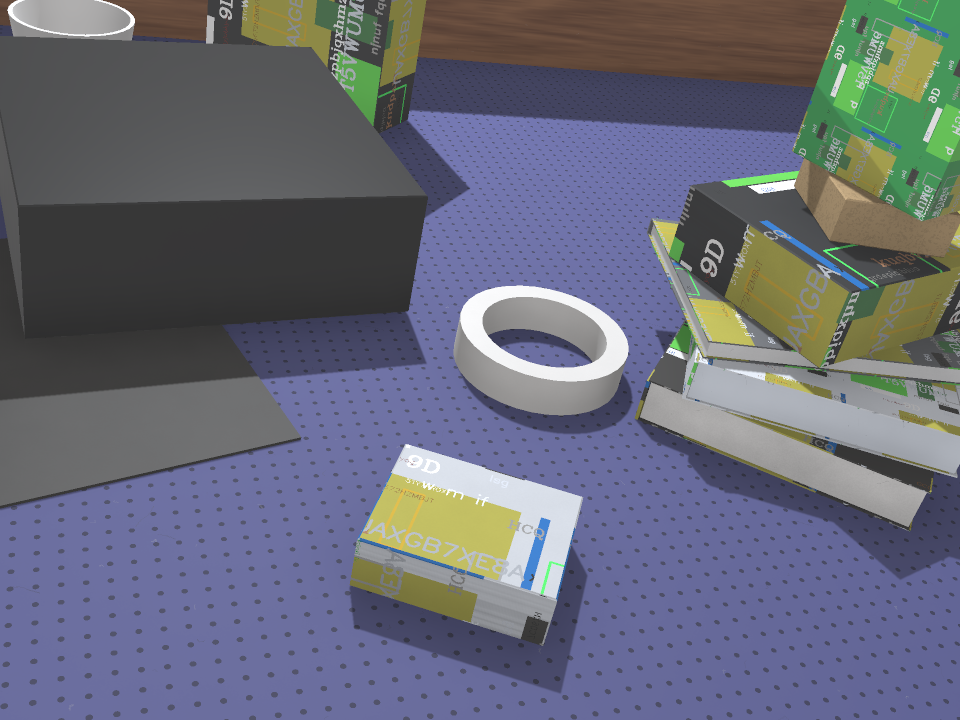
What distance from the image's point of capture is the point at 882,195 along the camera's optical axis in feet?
1.987

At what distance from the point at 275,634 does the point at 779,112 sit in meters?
0.881

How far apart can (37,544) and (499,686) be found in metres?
0.209

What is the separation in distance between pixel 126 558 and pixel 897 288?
414 mm

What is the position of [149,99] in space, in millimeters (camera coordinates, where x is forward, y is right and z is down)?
(683, -206, -162)

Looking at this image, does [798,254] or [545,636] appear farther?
[798,254]

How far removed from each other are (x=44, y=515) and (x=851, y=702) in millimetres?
369

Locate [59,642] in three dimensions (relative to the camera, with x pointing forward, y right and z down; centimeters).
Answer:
(43.7, -16.7, 11.2)

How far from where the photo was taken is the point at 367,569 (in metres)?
0.482

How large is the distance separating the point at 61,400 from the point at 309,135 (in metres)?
0.230

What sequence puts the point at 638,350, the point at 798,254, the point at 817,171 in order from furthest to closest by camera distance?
the point at 638,350 → the point at 817,171 → the point at 798,254

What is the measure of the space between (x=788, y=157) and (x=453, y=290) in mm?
471

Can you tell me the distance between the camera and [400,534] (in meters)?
0.480

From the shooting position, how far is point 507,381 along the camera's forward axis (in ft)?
2.031

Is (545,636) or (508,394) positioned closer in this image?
(545,636)

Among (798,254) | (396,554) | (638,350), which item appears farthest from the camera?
(638,350)

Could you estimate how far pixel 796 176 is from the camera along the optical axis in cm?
68.8

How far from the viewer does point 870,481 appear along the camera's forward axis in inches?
23.48

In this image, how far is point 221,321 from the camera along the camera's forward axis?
63.5cm

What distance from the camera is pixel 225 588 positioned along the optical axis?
476mm

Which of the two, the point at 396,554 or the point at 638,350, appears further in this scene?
the point at 638,350

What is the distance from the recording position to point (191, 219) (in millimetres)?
590

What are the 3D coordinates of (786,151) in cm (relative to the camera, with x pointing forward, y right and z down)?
(105.7, 29.5, -20.1)
